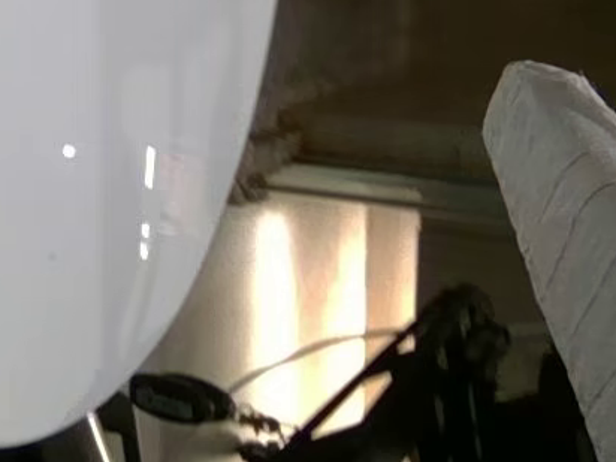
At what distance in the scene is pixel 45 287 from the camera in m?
0.332

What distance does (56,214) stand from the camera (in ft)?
1.087

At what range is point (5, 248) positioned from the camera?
30.9 cm

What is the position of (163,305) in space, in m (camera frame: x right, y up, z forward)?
(-0.061, -0.032, 0.410)

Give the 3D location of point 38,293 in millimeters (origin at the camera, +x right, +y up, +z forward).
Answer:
(-93, -23, 329)

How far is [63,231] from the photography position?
1.104ft

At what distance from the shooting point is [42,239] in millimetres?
326

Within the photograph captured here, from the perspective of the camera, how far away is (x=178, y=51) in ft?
1.284

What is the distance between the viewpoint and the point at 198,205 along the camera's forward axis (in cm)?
42.2

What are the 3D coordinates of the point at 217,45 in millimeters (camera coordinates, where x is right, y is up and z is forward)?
(-40, 80, 424)

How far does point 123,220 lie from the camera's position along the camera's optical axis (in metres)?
0.370

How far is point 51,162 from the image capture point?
0.325 metres
